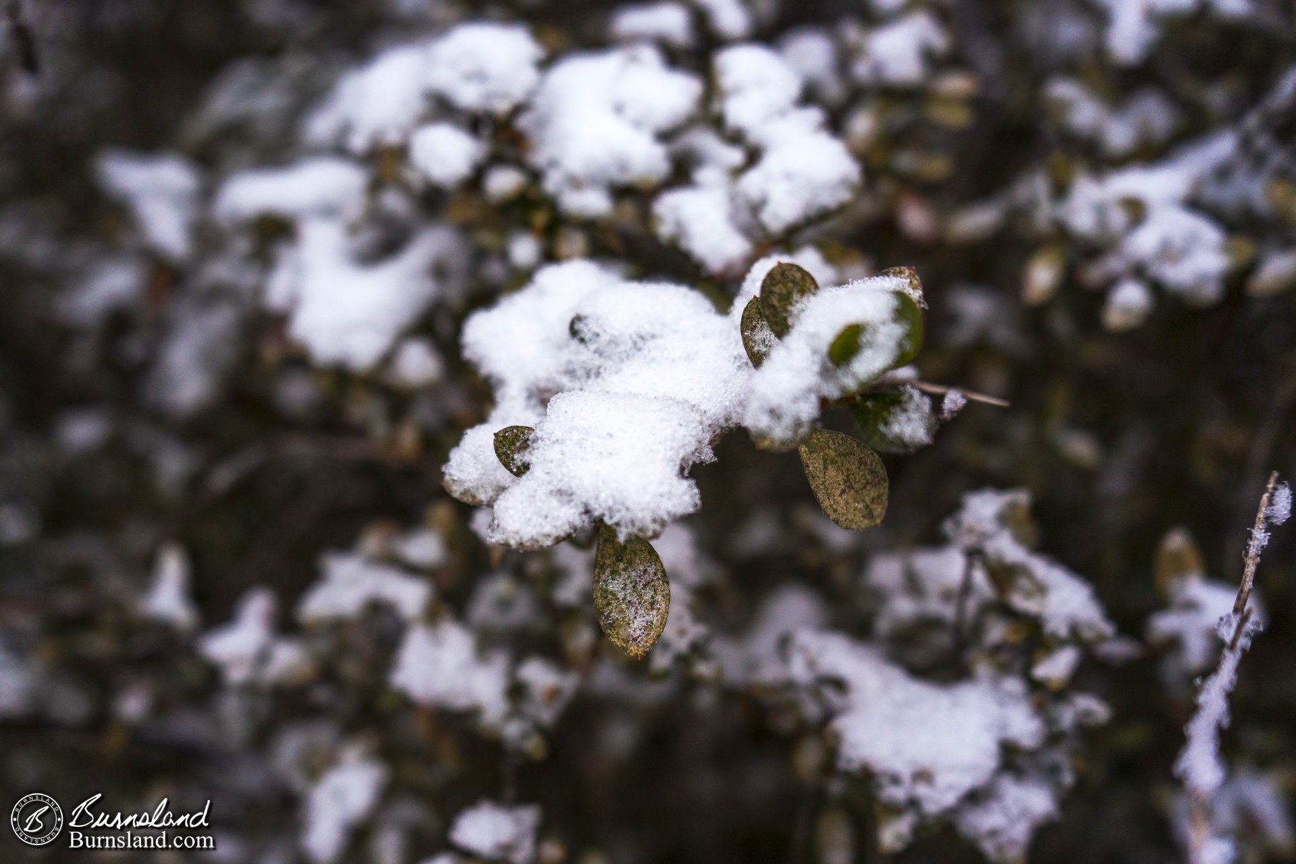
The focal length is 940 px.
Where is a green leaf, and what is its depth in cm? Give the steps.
Location: (630, 592)
Edge pixels: (612, 528), (642, 655)
Span in the image = sqrt((642 - 612)**2 + (655 - 528)**2) = 130 px
Physical span ~ 2.0 cm
Depth = focal length * physical span / span in the image = 940 * 2.0 / 130 = 14.5 cm
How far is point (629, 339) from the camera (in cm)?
15.7
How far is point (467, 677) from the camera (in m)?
0.214
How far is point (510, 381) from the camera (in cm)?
16.6
